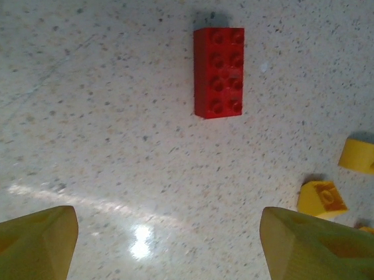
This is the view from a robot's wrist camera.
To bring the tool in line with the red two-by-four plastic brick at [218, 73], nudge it right.
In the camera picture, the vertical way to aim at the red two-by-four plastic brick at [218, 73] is up.
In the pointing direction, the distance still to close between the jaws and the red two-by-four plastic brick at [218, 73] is 11.3 centimeters.
